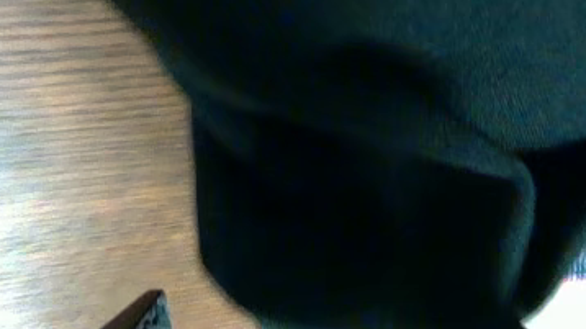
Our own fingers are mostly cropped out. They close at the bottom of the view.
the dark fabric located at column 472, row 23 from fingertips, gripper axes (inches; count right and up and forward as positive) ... [1.2, 1.8, 1.3]
